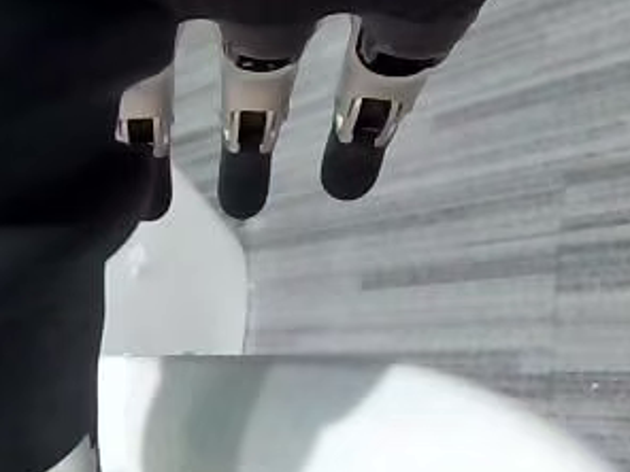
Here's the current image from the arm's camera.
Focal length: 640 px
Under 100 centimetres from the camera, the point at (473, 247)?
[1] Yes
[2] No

1

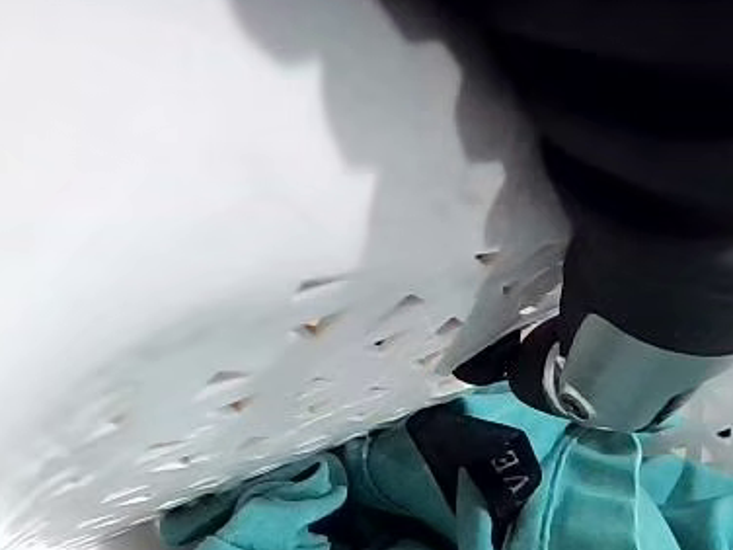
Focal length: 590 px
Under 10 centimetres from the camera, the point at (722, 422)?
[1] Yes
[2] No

2

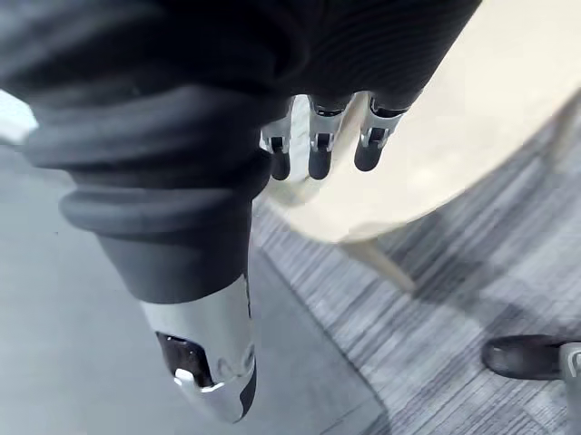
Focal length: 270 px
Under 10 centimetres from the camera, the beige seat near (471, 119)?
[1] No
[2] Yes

1

